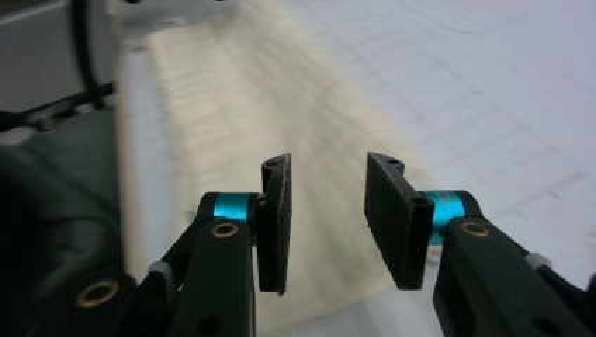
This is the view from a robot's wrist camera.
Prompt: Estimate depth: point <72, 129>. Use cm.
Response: 35.2 cm

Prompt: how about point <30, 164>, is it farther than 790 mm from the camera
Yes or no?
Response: no

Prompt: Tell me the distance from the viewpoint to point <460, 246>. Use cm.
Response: 6.2 cm

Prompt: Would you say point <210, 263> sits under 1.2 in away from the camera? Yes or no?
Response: no

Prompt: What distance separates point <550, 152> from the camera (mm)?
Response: 175 mm

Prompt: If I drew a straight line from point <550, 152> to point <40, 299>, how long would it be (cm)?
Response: 36.8 cm

